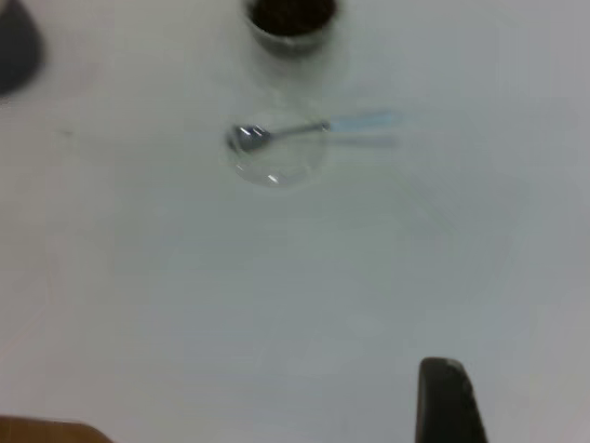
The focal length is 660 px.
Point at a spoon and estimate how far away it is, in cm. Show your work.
Location: (246, 137)
Edges: (227, 140), (390, 124)
Span in pixels = sqrt((390 - 227)**2 + (140 - 124)**2) = 164 px
Real span ~ 14.6 cm
Distance = focal length * real span / span in pixels = 660 * 14.6 / 164 = 58.8 cm
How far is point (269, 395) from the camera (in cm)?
49.8
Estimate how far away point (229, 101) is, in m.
0.595
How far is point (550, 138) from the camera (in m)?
0.581
